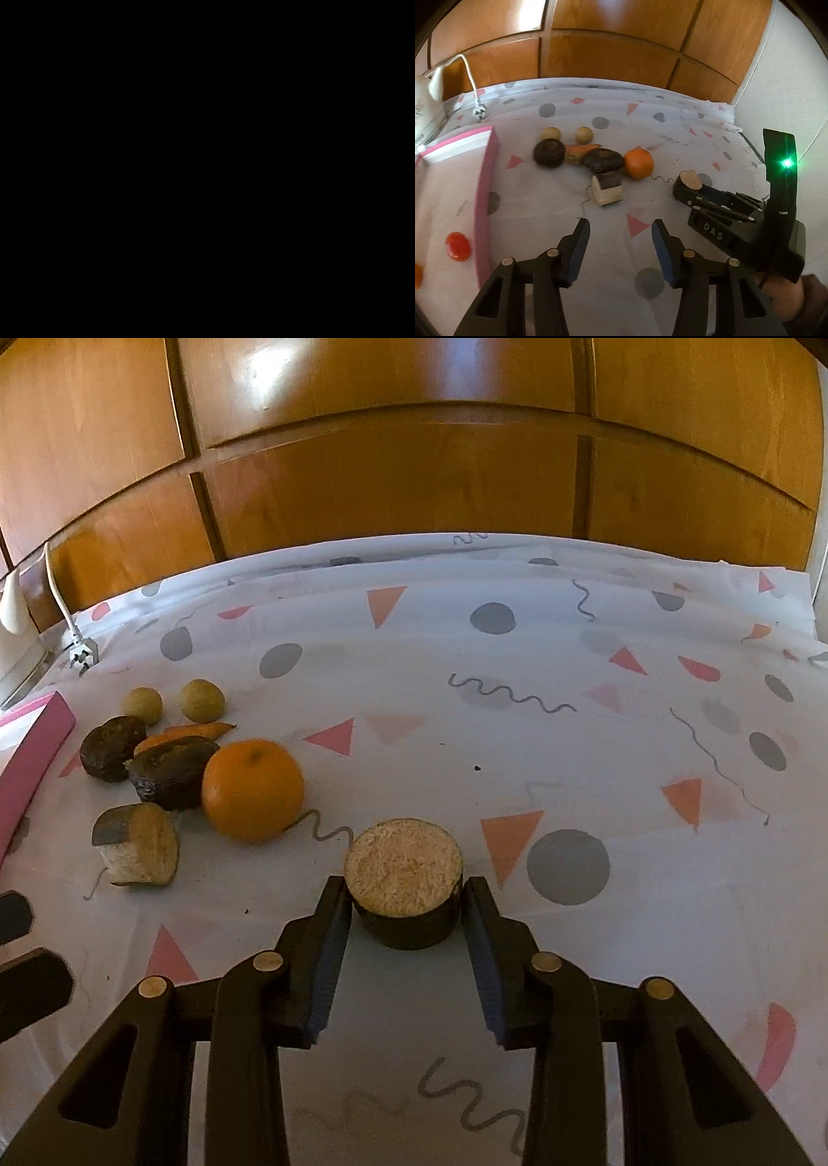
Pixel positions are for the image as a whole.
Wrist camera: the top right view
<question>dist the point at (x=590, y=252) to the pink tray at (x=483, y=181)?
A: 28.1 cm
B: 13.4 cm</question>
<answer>B: 13.4 cm</answer>
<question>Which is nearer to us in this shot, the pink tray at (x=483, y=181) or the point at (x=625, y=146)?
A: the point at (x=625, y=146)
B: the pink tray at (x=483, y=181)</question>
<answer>B: the pink tray at (x=483, y=181)</answer>
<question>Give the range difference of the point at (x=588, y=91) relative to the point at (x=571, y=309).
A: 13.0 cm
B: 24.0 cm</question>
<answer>B: 24.0 cm</answer>
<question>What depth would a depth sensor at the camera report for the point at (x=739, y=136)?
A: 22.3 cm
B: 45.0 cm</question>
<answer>B: 45.0 cm</answer>
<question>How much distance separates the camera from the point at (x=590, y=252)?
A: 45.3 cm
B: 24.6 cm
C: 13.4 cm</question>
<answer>C: 13.4 cm</answer>
